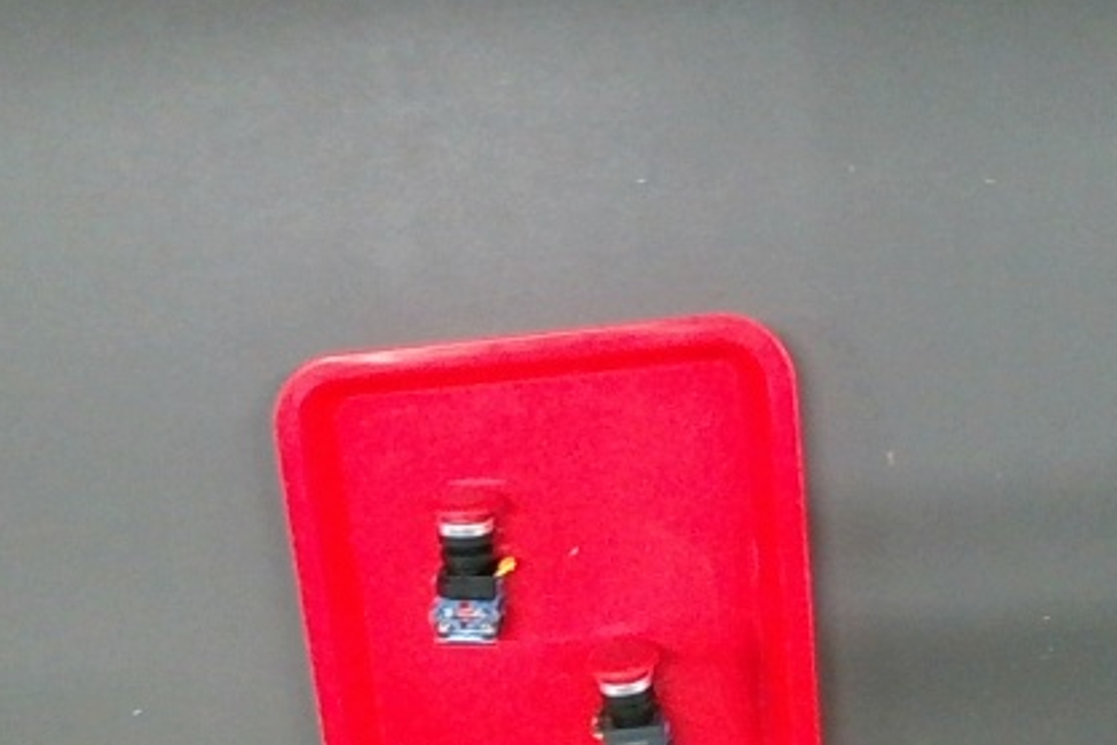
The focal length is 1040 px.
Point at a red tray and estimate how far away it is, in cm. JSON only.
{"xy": [633, 446], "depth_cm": 54.3}
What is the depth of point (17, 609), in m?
0.607
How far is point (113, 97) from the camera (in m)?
0.544
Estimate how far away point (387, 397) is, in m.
0.554
